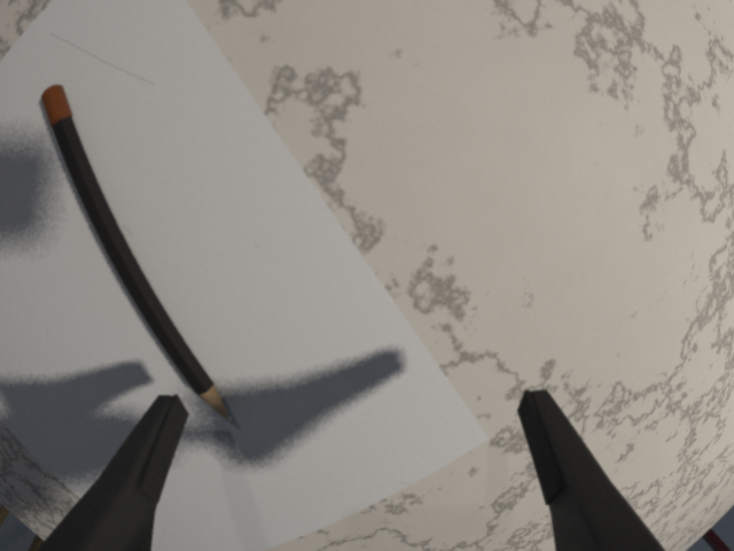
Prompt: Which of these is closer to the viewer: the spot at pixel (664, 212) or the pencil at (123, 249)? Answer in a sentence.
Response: Of the two, the spot at pixel (664, 212) and the pencil at (123, 249), the one nearest the camera is the pencil at (123, 249).

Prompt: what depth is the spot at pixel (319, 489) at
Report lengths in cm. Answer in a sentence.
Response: In this image, the depth of the spot at pixel (319, 489) is roughly 15.2 cm.

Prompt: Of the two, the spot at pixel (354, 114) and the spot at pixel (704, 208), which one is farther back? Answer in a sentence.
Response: Of the spot at pixel (354, 114) and the spot at pixel (704, 208), the one farther from the camera is the spot at pixel (704, 208).

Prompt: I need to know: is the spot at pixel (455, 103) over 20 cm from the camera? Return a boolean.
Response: False

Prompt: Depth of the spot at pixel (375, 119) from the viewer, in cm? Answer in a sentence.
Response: Relative to the camera, the spot at pixel (375, 119) sits at a depth of 10.9 cm.

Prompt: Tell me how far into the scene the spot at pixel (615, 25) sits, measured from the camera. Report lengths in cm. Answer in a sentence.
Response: As far as I can tell, the spot at pixel (615, 25) is 10.5 cm from the camera.

